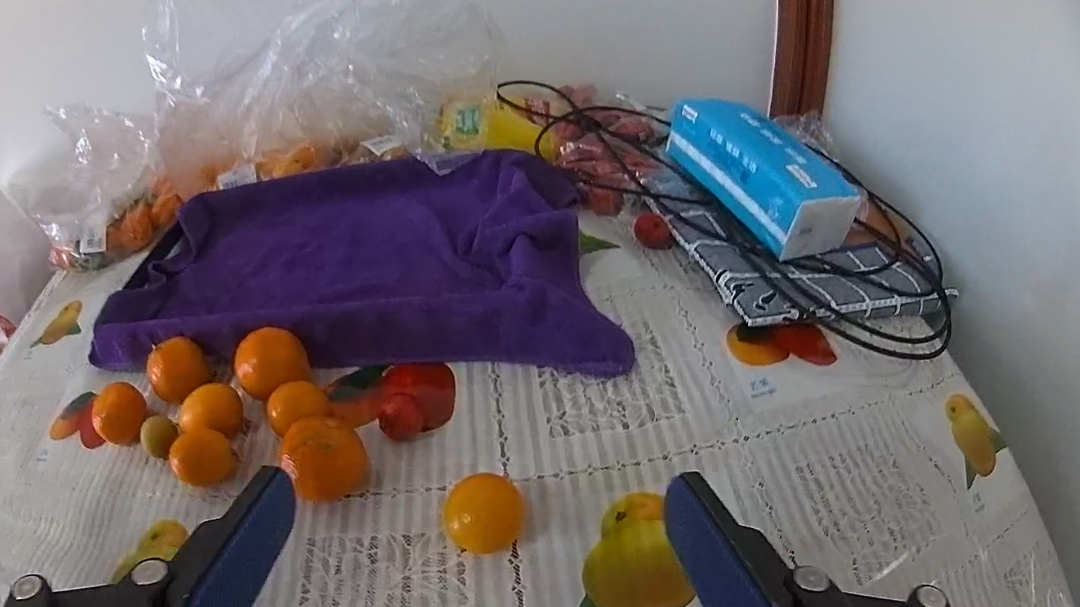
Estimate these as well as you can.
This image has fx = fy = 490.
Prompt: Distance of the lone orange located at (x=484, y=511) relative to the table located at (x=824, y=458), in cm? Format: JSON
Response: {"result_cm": 18}

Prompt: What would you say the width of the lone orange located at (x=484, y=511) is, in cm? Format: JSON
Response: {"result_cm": 3}

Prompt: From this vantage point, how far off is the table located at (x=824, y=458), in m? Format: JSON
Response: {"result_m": 0.20}

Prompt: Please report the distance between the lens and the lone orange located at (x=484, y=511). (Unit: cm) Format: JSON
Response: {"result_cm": 19}

